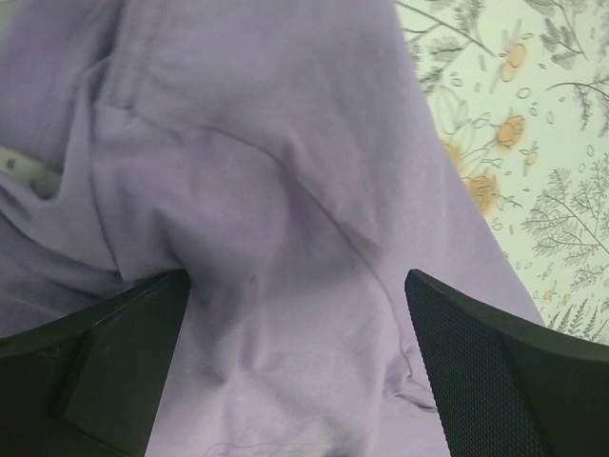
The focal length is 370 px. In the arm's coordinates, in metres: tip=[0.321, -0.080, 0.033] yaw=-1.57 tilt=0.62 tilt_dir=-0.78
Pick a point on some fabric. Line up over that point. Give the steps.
Fabric: pixel (248, 145)
Going straight down, the gripper lands at: (277, 259)
Offset right in the picture ≈ -0.009 m
Offset up in the picture ≈ 0.050 m
Picture right, in the arm's axes = (cos(yaw), sin(yaw)) = (cos(-1.57), sin(-1.57)) = (0.001, -1.000)
Picture up, in the arm's axes = (-sin(yaw), cos(yaw)) = (1.000, 0.001)
Move = offset right * picture right + offset up * picture up = -0.009 * (0.001, -1.000) + 0.050 * (1.000, 0.001) = (0.050, 0.009) m
New position = tip + move = (0.321, -0.080) + (0.050, 0.009) = (0.371, -0.071) m
Length of the move = sqrt(0.050^2 + 0.009^2) = 0.051 m
Lined up already (within 0.02 m)? 0.051 >= 0.02, so no
